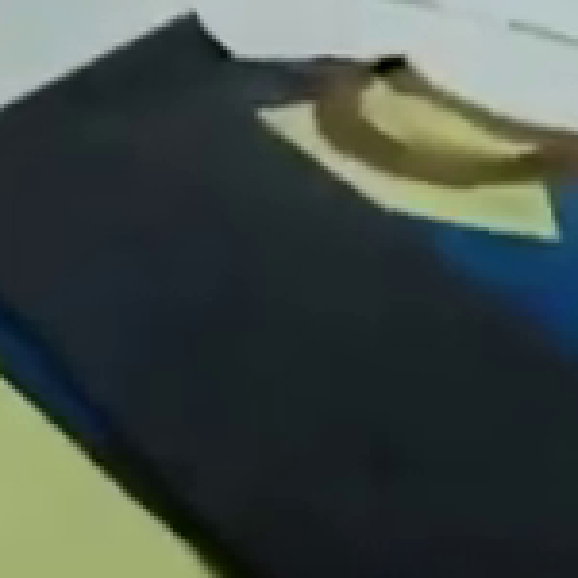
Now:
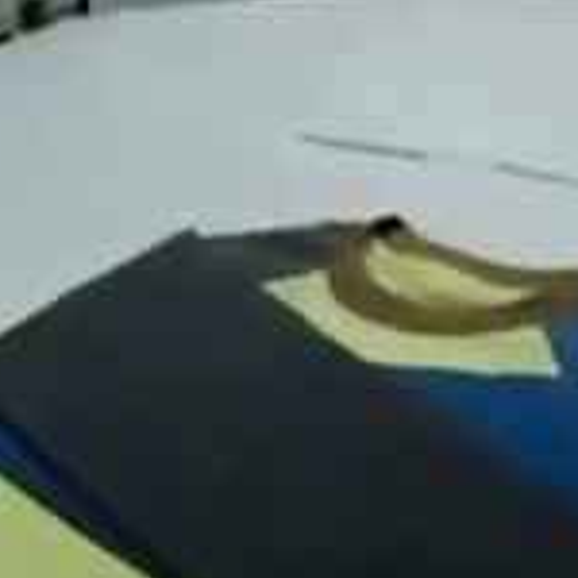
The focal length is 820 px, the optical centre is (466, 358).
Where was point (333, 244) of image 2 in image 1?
[328, 78]
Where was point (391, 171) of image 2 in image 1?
[401, 16]
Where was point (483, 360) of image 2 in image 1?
[480, 214]
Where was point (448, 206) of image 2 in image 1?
[459, 56]
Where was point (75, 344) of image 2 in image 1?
[33, 164]
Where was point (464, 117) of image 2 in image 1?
out of view
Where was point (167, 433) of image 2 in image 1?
[111, 260]
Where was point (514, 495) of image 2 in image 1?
[495, 363]
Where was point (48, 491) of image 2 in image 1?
out of view
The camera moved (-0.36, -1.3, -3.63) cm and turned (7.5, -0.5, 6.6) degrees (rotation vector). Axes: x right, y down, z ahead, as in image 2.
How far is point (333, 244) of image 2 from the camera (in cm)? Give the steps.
Match in image 1: (328, 78)
Lens distortion: too large to triangulate
Estimated depth ≈ 39.0 cm
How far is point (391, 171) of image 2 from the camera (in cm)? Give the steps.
Match in image 1: (401, 16)
Lens distortion: too large to triangulate
Estimated depth ≈ 48.3 cm
